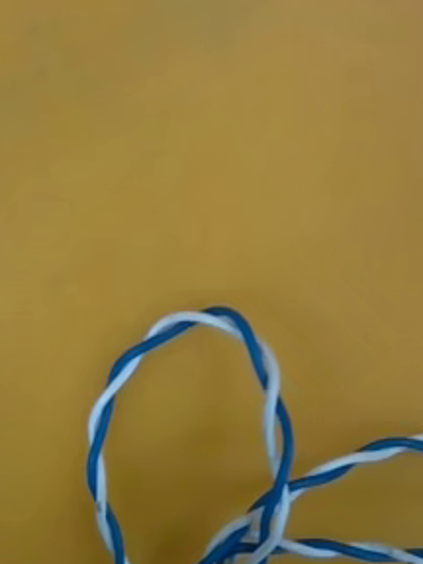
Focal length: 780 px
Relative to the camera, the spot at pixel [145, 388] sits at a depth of 9cm.
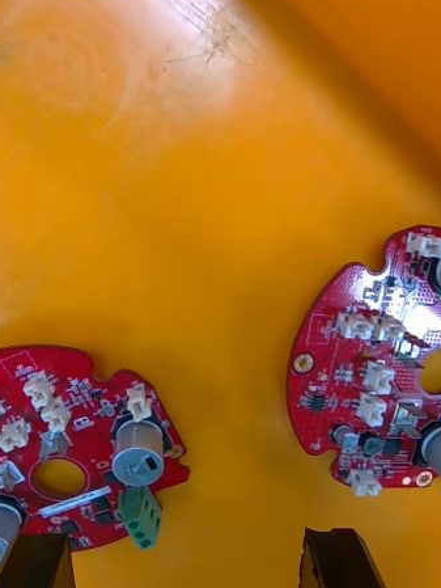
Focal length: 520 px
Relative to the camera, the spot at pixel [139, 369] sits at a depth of 17cm.
